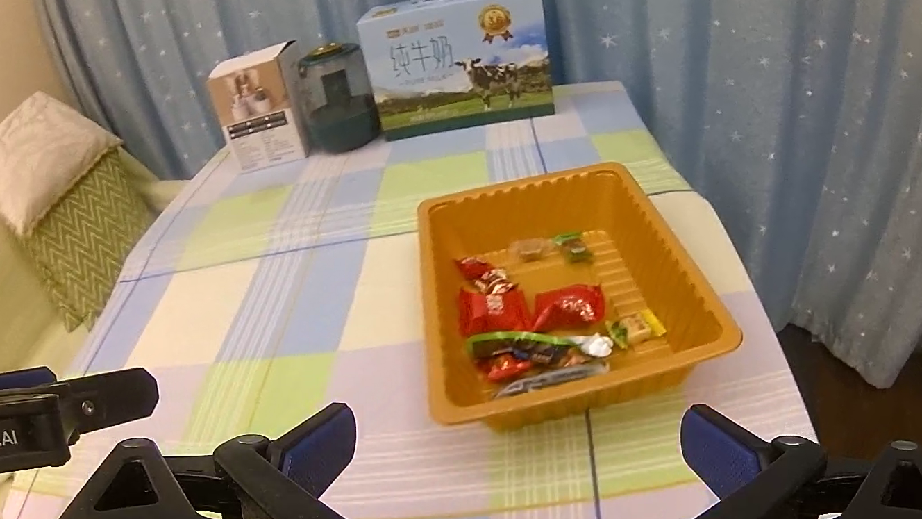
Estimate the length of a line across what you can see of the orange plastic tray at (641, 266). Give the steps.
Actual size: about 21.5 cm
Edge pixels: (425, 323), (695, 263)
Size in pixels = sqrt((695 - 425)^2 + (323 - 263)^2) = 277 px
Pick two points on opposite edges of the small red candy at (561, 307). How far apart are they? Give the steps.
Actual size: about 6.1 cm
Edge pixels: (534, 309), (604, 304)
Size in pixels = sqrt((604 - 534)^2 + (309 - 304)^2) = 70 px
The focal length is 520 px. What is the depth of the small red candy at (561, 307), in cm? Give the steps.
Depth = focal length * actual size / size in pixels = 520 * 6.1 / 70 = 45.3 cm
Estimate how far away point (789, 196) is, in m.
1.007
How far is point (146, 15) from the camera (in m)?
1.024
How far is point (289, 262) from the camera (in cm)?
58.5
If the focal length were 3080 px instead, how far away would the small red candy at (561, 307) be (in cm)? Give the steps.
Depth = focal length * actual size / size in pixels = 3080 * 6.1 / 70 = 268.4 cm
